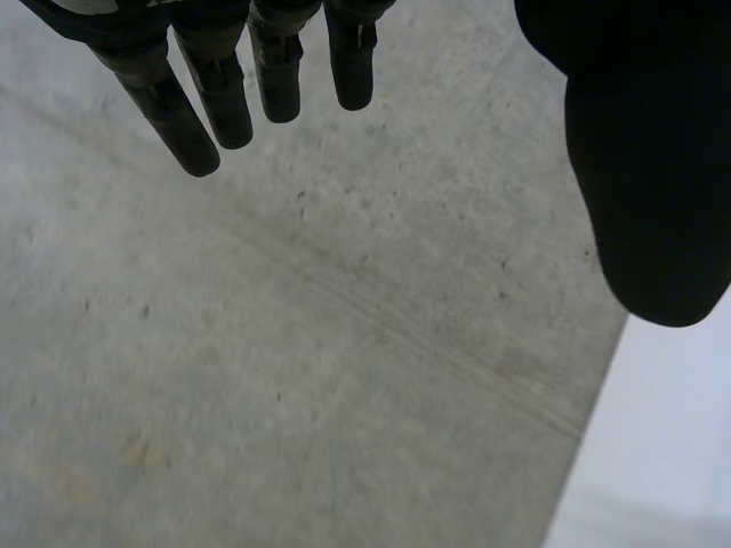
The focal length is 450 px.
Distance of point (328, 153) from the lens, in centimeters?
57.4 centimeters
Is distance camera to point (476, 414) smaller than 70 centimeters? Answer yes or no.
yes
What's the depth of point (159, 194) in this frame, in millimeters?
529 millimeters
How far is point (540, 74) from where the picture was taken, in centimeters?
66.1 centimeters
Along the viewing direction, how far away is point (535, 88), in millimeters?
651 millimeters
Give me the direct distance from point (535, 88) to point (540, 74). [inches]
1.1 inches
